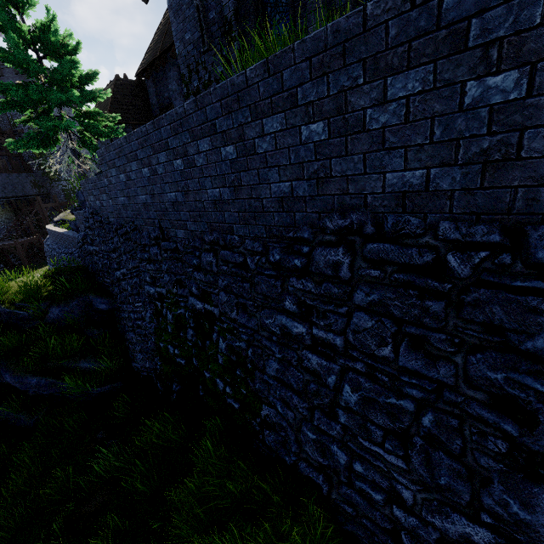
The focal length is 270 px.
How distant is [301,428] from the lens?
3885 mm

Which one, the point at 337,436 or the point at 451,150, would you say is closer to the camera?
the point at 451,150

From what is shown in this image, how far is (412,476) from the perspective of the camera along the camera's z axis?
111 inches

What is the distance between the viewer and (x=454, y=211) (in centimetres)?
224

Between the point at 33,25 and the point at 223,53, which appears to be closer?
the point at 223,53

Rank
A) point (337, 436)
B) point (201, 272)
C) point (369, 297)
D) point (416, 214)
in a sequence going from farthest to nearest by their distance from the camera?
point (201, 272) > point (337, 436) > point (369, 297) > point (416, 214)

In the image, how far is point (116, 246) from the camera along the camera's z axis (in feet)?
28.5

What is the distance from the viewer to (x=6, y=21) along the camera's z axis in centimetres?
1009

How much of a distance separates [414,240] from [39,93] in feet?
47.7

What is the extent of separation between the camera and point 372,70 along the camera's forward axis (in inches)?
91.5

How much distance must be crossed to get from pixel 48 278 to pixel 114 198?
6373 millimetres

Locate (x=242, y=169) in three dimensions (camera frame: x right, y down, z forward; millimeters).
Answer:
(-412, -1439, 3820)

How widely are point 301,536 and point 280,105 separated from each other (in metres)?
5.02

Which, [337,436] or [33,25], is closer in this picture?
[337,436]

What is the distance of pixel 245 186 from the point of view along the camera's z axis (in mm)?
3896

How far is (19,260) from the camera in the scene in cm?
3234

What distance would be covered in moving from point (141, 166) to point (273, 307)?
453 centimetres

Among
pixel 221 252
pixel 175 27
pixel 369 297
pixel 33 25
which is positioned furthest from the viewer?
pixel 33 25

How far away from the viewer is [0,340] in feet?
30.1

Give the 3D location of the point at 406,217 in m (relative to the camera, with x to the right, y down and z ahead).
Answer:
(1.24, -0.51, 2.51)

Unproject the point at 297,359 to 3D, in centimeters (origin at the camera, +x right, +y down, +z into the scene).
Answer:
(35, 123, 384)

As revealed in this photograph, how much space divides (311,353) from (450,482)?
70.8 inches

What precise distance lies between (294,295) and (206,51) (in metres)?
10.5
